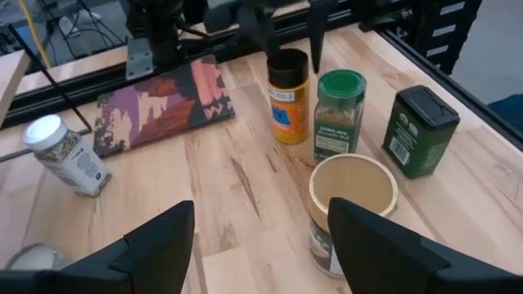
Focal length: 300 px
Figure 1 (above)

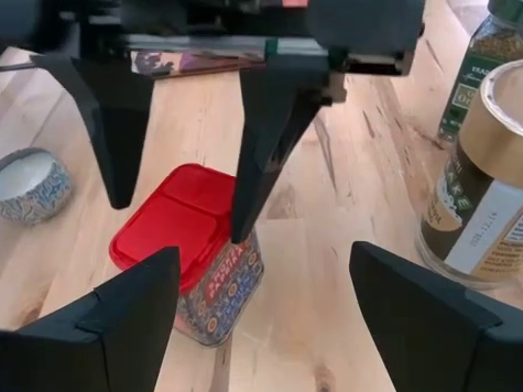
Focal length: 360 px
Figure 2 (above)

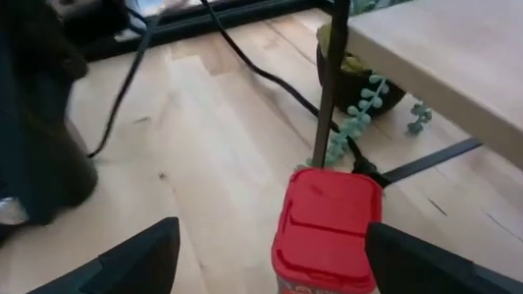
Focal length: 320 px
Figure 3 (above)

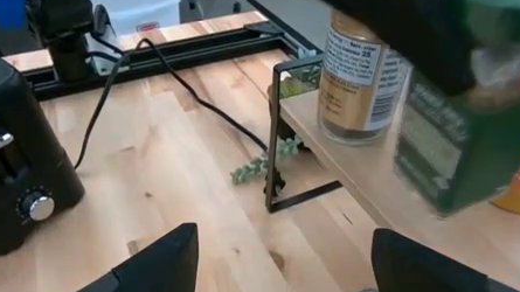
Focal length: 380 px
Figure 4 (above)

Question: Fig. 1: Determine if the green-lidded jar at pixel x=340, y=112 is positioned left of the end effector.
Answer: No.

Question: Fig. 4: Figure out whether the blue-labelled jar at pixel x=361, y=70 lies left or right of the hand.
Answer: I'd say right.

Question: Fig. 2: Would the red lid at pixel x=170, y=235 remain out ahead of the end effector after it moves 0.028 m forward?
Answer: Yes.

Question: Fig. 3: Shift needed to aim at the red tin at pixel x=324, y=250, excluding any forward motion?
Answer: Translate 0.025 m right and 0.023 m down.

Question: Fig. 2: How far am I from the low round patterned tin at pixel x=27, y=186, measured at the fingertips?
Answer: Approximately 0.227 m.

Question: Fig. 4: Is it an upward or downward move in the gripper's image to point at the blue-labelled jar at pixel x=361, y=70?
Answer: In the picture, up.

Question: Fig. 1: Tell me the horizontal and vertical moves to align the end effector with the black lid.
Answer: 0.039 m right and 0.041 m up to line up with the black lid.

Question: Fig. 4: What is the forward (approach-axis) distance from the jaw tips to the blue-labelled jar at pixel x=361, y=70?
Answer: About 0.155 m along the axis.

